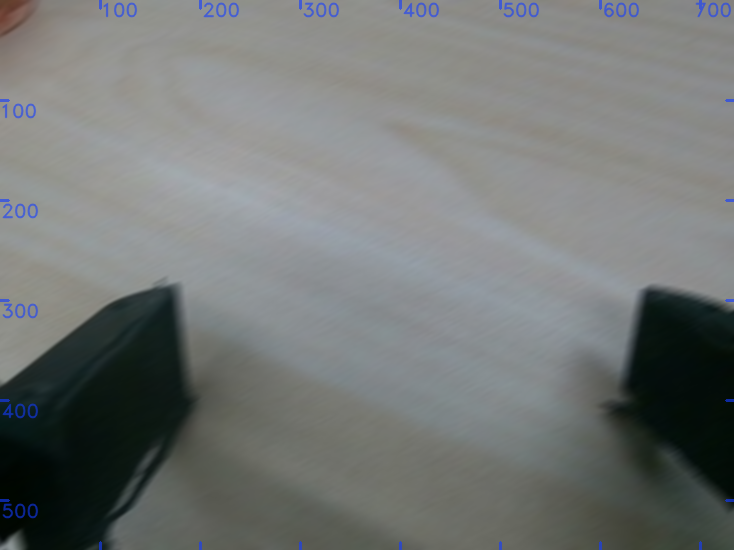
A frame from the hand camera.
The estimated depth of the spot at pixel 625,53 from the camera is 0.147 m.
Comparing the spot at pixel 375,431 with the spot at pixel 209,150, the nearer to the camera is the spot at pixel 375,431.
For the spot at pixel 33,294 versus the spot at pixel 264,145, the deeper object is the spot at pixel 264,145.
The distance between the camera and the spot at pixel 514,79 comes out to 0.141 m.
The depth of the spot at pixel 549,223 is 0.118 m.
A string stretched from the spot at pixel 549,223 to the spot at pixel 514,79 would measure 0.049 m.
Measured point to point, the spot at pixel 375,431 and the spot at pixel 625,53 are 0.131 m apart.
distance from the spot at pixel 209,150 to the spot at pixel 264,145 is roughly 0.014 m
